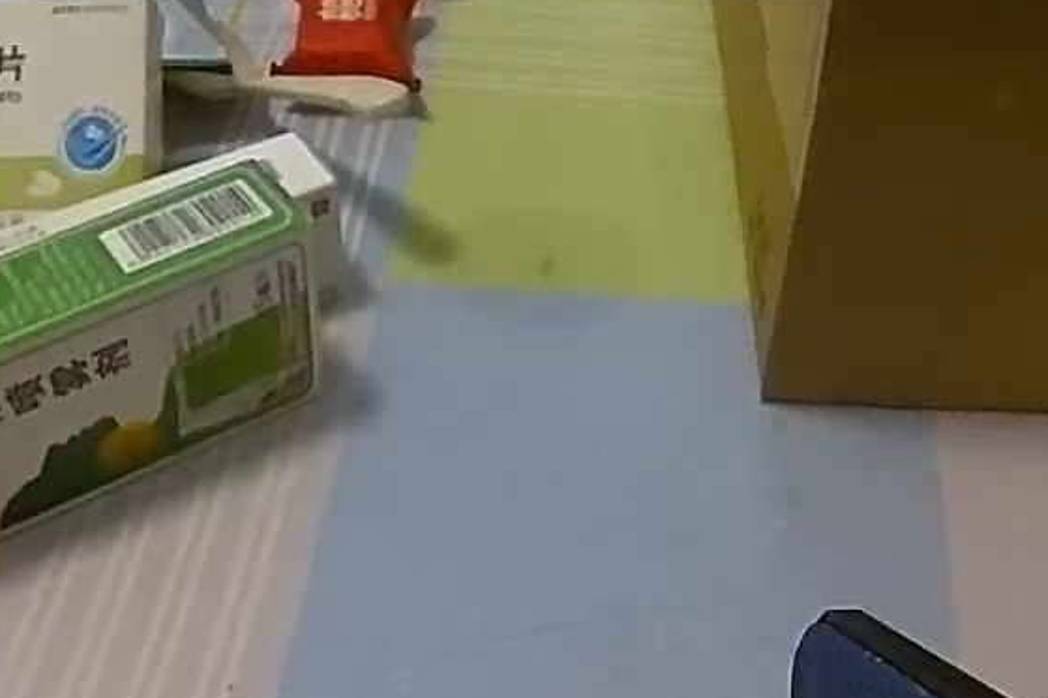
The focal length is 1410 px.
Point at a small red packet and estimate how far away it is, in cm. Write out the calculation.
Location: (353, 21)
Edges: (296, 23), (410, 34)
Apparent size = √((410 - 296)² + (34 - 23)²) = 115 px
Physical size ≈ 3.7 cm
Distance = focal length × physical size / apparent size = 1410 × 3.7 / 115 = 45.4 cm
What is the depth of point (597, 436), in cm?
33.4
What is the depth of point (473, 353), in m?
0.357
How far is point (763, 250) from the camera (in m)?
0.339
